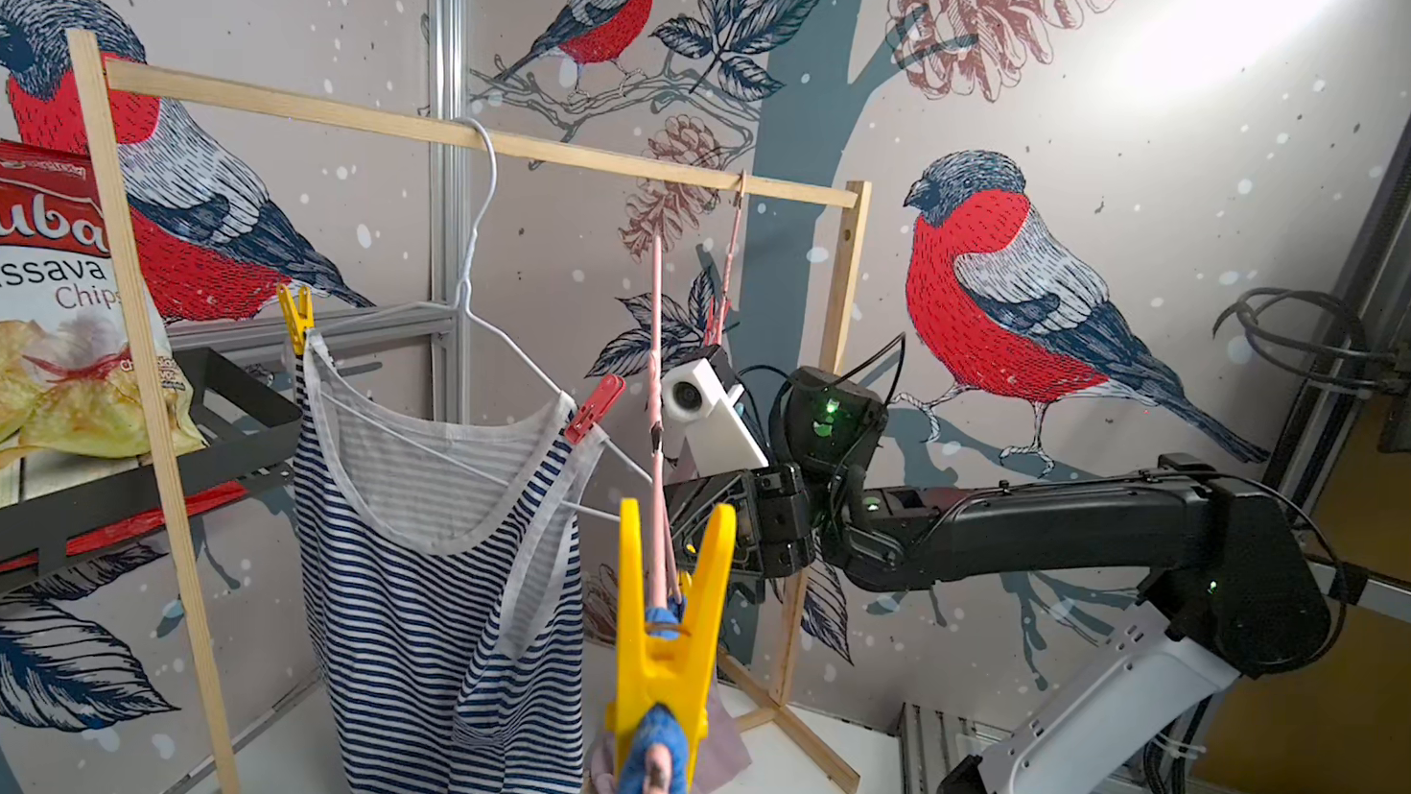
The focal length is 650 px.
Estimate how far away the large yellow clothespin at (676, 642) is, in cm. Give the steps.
True size ≈ 1.7 cm
Opposite edges: (617, 638), (717, 645)
Size in pixels = √((717 − 617)² + (645 − 638)²) = 100 px
Distance from the camera = focal length × true size / size in pixels = 650 × 1.7 / 100 = 11.1 cm
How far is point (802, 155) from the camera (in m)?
0.748
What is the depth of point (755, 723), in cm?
83.1
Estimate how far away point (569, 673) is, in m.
0.550
